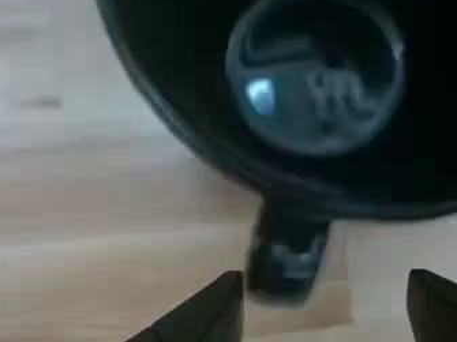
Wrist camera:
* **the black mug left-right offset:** 4.2 cm to the right
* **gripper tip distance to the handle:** 1.6 cm
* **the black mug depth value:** 14.8 cm
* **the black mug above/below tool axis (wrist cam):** 5.0 cm up
